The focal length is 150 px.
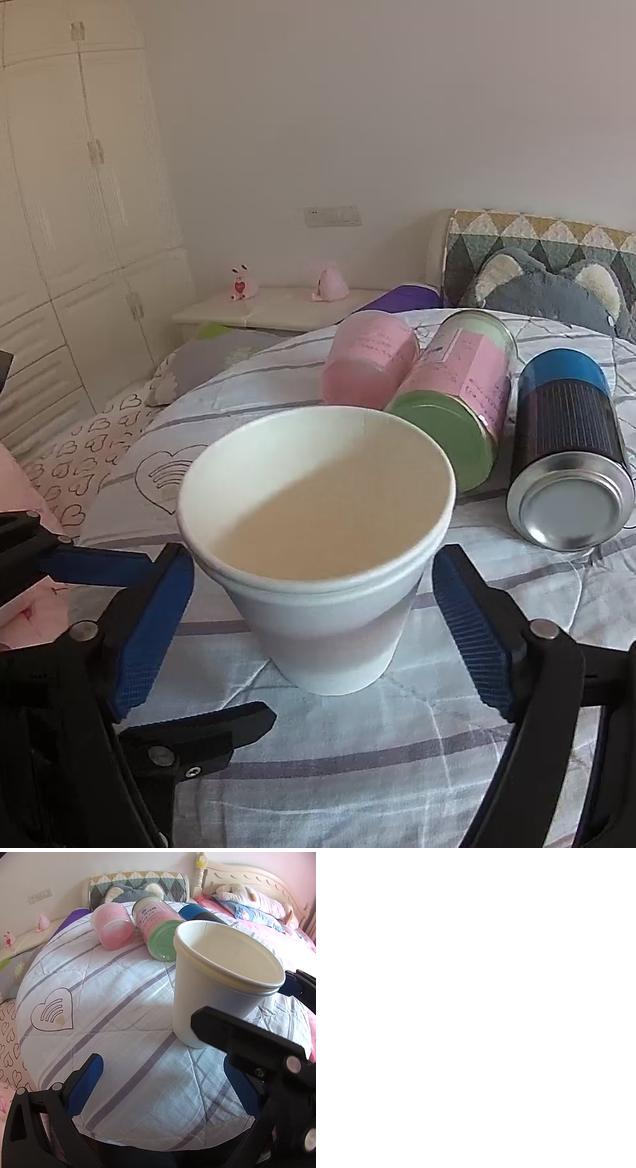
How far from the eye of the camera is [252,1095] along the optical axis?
6.1 centimetres

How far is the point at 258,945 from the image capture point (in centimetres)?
8.6

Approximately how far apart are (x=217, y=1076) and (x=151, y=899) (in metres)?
0.28

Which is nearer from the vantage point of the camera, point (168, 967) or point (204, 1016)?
point (204, 1016)

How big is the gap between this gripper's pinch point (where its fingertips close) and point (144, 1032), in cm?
2.4

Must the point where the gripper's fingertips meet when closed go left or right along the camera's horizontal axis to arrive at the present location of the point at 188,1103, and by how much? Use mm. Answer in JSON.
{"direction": "right", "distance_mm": 21}

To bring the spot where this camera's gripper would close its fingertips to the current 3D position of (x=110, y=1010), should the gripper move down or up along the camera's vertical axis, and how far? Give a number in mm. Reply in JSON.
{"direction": "up", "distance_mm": 37}

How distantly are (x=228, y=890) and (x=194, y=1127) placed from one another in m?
1.38

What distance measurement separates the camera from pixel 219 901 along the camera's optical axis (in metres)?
0.86

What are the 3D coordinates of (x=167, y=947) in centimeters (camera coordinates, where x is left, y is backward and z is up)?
(-1.3, -18.6, 8.3)

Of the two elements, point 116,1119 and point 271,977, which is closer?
point 271,977

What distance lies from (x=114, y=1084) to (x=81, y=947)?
0.22m

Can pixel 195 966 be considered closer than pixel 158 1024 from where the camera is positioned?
Yes

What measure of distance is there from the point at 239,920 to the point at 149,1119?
3.529 feet

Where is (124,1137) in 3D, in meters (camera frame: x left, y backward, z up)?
(0.028, -0.087, -0.104)

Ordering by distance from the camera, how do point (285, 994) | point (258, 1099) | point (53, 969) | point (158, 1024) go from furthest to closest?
1. point (53, 969)
2. point (158, 1024)
3. point (285, 994)
4. point (258, 1099)

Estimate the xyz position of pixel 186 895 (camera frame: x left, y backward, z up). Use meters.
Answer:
(-0.194, -0.818, 0.808)

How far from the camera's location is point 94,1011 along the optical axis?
14.8cm

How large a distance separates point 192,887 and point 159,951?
1186 mm

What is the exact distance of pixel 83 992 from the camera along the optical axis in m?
0.16

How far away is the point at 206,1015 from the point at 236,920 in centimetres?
45.0

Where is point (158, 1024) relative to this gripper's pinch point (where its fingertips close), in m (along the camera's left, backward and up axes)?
(0.004, -0.014, 0.022)

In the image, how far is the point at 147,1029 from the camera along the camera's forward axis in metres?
0.14

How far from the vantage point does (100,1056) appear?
0.353 ft

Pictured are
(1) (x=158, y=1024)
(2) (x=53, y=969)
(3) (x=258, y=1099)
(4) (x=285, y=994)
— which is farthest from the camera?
(2) (x=53, y=969)

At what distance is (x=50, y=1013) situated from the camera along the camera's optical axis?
0.14 meters

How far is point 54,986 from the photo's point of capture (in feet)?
0.54
